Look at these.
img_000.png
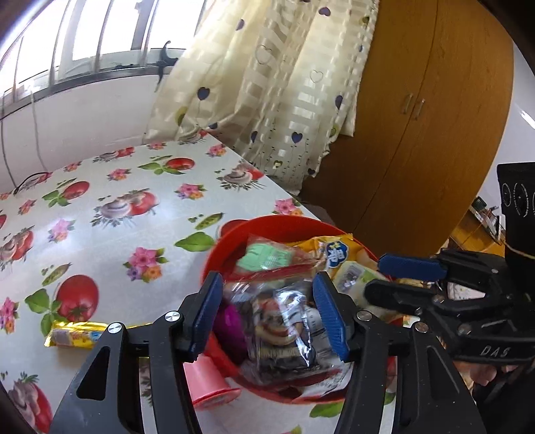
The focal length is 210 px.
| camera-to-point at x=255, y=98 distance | 0.447 m |
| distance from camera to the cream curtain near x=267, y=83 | 0.443 m |
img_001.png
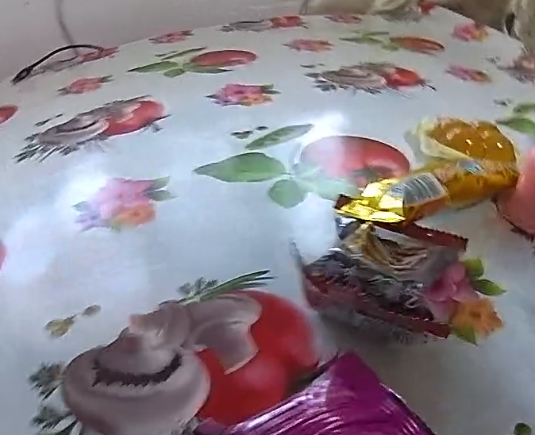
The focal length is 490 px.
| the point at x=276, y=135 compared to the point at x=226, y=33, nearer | the point at x=276, y=135 |
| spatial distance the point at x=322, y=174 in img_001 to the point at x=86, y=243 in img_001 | 0.137 m |
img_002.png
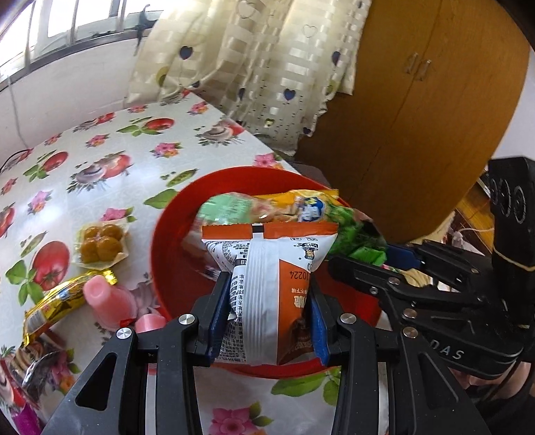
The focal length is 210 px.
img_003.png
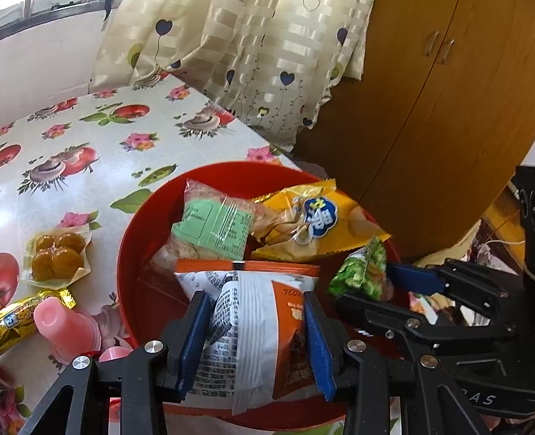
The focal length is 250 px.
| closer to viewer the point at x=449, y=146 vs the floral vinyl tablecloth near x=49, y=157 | the floral vinyl tablecloth near x=49, y=157 |
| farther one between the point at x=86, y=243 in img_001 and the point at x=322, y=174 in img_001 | the point at x=322, y=174 in img_001 |
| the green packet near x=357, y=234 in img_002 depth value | 0.138 m |
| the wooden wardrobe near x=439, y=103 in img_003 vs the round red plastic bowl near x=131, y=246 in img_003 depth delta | 0.448 m |
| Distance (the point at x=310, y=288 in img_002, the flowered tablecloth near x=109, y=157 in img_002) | 0.369 m |
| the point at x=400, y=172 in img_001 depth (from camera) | 0.292 m |
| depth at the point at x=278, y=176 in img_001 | 0.286 m |
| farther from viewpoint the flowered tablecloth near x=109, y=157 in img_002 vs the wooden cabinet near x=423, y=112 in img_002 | the wooden cabinet |
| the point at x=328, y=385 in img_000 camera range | 0.103 m |
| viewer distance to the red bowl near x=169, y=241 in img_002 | 0.183 m |
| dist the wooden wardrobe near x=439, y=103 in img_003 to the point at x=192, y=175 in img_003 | 0.797 m |
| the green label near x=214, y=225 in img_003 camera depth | 0.157 m |
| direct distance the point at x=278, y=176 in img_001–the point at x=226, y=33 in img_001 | 0.371 m |
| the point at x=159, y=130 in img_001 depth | 0.345 m |
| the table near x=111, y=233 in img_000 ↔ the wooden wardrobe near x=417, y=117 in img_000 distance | 0.988 m |
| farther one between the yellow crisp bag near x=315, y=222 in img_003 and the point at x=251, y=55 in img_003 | the point at x=251, y=55 in img_003 |
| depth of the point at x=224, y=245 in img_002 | 0.106 m |
